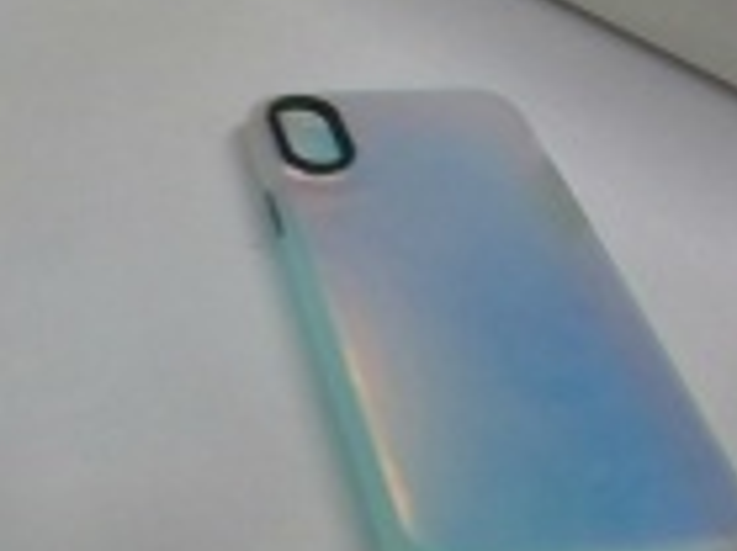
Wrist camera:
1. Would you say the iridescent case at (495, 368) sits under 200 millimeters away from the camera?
no
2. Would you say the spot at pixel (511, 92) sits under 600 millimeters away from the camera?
yes
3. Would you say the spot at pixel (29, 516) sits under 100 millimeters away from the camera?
no
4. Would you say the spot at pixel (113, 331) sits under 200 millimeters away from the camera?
no
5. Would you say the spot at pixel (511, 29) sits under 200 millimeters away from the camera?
no
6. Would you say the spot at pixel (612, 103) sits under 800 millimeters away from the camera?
yes
